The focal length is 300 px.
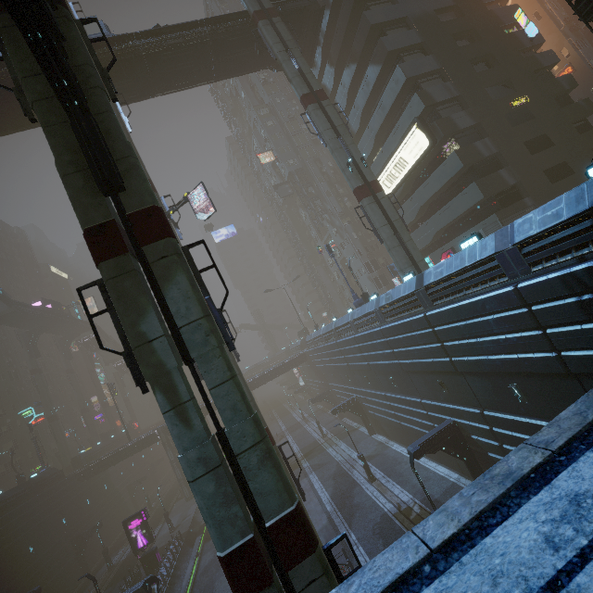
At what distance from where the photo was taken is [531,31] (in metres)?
28.1

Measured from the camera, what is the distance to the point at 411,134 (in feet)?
84.8

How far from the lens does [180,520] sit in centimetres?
4003

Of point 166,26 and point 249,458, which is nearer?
point 249,458

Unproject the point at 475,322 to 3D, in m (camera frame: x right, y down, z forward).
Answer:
(8.35, 1.23, 13.80)

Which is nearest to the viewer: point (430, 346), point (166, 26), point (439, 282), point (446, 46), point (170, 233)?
point (170, 233)

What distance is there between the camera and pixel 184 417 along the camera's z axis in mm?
7531

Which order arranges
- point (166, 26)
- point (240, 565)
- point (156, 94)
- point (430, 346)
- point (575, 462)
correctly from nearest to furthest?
1. point (575, 462)
2. point (240, 565)
3. point (430, 346)
4. point (166, 26)
5. point (156, 94)

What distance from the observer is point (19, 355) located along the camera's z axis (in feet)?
198

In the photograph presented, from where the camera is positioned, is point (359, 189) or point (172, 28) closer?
point (359, 189)

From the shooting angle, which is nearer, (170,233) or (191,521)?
(170,233)

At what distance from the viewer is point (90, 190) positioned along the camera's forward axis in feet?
27.8

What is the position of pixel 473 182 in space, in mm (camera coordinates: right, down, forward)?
(14054, -9064, 23484)

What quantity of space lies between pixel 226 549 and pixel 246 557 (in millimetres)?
510

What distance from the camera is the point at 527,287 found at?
10.8 metres

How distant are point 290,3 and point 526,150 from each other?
25216 millimetres

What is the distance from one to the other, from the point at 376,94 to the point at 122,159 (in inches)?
1169

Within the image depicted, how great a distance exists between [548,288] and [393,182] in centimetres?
2399

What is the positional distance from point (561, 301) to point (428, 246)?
79.4 ft

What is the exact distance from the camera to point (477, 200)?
23.9 metres

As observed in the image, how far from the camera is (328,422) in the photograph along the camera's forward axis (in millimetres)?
49031

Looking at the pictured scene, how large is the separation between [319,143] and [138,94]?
3626cm

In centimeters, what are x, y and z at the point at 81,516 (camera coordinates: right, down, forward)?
(-3031, 3096, 4172)
